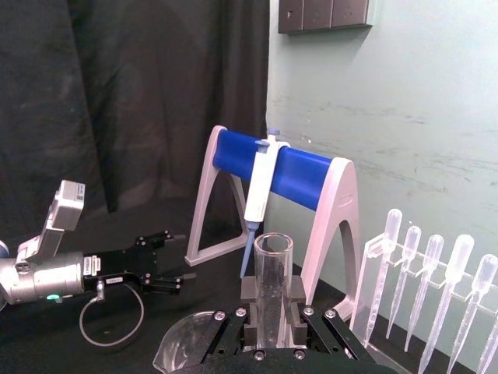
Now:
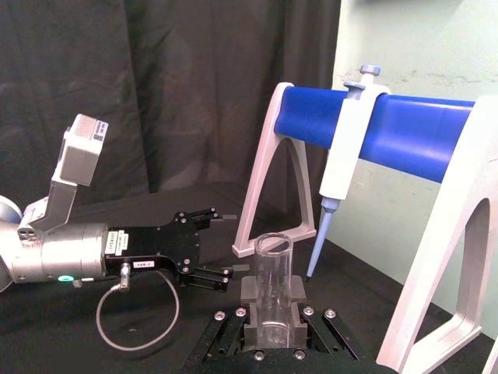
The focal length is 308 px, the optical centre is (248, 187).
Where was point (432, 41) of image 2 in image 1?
[339, 80]
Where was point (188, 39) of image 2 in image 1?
[137, 76]
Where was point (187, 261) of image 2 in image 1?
[148, 275]
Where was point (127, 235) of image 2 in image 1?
[99, 259]
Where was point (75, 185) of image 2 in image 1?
[63, 230]
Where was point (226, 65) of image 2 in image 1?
[172, 96]
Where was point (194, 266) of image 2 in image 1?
[153, 278]
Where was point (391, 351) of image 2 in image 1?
hidden
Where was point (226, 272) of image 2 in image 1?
[178, 280]
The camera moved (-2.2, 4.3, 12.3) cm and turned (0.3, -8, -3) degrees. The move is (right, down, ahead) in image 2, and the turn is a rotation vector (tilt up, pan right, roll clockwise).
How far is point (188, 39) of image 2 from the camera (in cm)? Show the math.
Same point in image 1: (137, 76)
Lens distortion: small
Corrected for the turn = (137, 76) rotated by (-0.3, 8, 3) degrees = (189, 78)
Shift in y = 78 − 39 = 39 px
Pixels from centre = 78 − 187 = -109 px
Depth = (focal length × move down − pixels from centre × move ahead) / shift = (308 × 4.3 − (-109) × 12.3) / 39 = (1324.4 − (-1340.7)) / 39 = 2665.1 / 39 = 68.3 cm
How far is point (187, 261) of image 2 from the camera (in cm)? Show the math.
Same point in image 1: (148, 275)
Lens distortion: small
Corrected for the turn = (148, 275) rotated by (-0.3, 8, 3) degrees = (189, 270)
Shift in y = 270 − 261 = 9 px, too small to triangulate
Depth ≈ 31.9 cm
